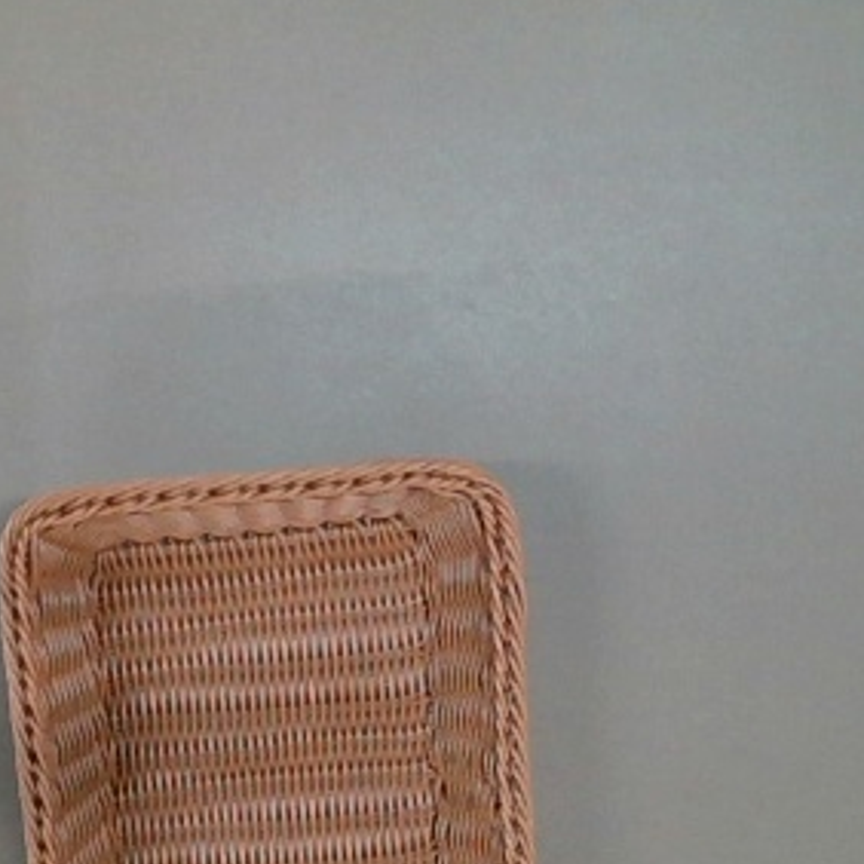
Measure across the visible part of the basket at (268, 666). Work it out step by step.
Physical size ≈ 24.2 cm
Opposite edges: (27, 830), (528, 792)
Size in pixels = √((528 − 27)² + (830 − 792)²) = 502 px
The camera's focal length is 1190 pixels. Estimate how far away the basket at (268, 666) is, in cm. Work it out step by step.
Depth = focal length × physical size / size in pixels = 1190 × 24.2 / 502 = 57.4 cm
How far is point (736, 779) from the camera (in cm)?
62.7
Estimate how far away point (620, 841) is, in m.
0.630
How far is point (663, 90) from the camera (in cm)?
58.3
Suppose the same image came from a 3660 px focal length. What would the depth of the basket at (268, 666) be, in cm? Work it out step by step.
Depth = focal length × physical size / size in pixels = 3660 × 24.2 / 502 = 176.4 cm
